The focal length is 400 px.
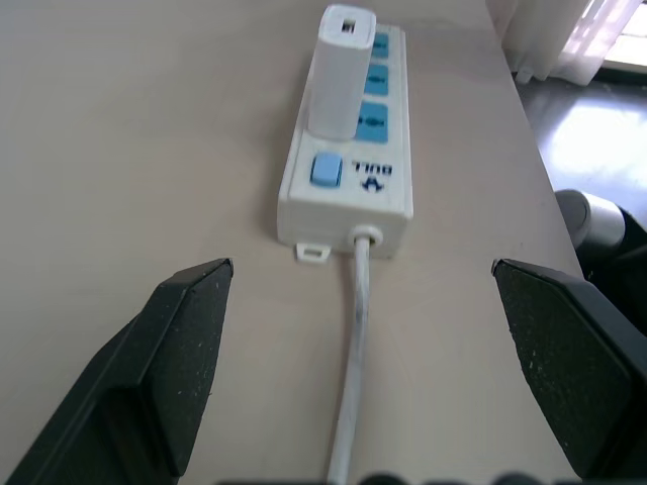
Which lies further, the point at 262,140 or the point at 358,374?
the point at 262,140

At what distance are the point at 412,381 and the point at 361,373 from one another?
20 mm

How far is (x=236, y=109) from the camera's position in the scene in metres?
0.239

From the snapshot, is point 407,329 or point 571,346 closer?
point 571,346

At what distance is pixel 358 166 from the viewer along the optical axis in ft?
0.582

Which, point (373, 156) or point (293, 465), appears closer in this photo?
point (293, 465)

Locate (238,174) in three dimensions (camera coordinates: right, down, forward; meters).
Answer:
(-0.044, -0.036, 0.204)

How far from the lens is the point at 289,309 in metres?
0.160

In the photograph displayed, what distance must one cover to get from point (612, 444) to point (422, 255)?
0.127 meters

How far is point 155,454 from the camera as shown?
64 mm

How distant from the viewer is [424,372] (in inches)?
5.81

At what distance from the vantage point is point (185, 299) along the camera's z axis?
0.072 metres

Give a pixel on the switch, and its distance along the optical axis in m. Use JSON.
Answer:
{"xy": [326, 170], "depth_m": 0.167}

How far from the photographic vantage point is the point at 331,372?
0.475 feet

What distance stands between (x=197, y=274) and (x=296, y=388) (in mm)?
74

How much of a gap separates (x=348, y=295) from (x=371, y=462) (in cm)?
6.3

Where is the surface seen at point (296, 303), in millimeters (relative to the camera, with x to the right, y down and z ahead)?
(-11, 24, 162)

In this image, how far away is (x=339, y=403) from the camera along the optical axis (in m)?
0.138
